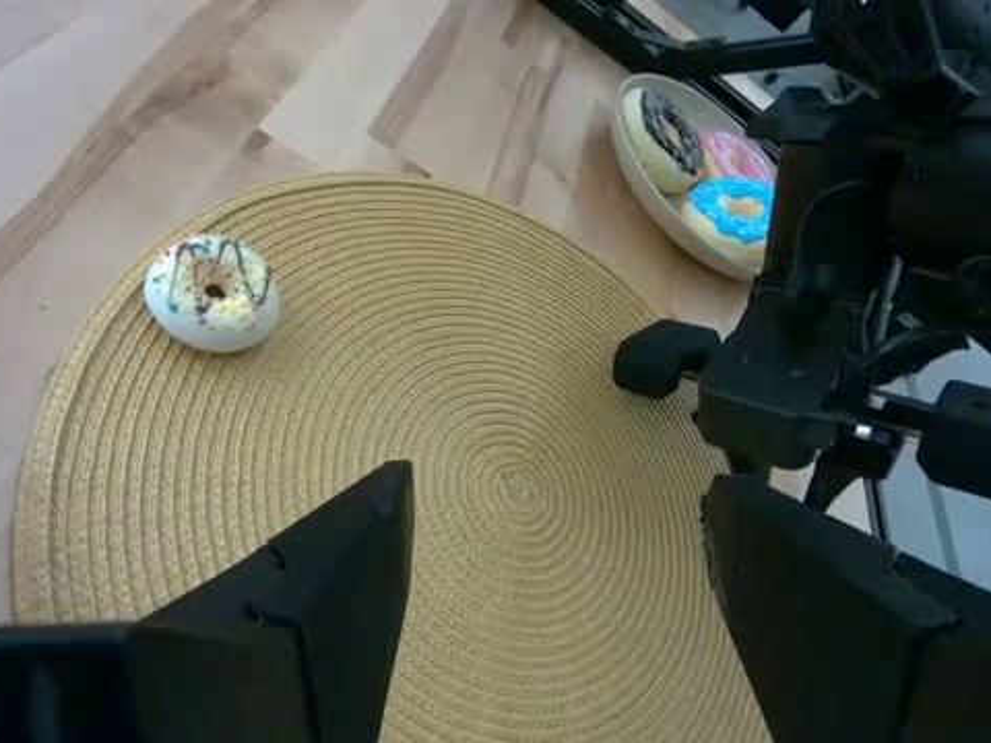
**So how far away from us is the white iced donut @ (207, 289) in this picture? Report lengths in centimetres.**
25.0

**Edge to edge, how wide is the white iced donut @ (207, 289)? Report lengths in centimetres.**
4.7

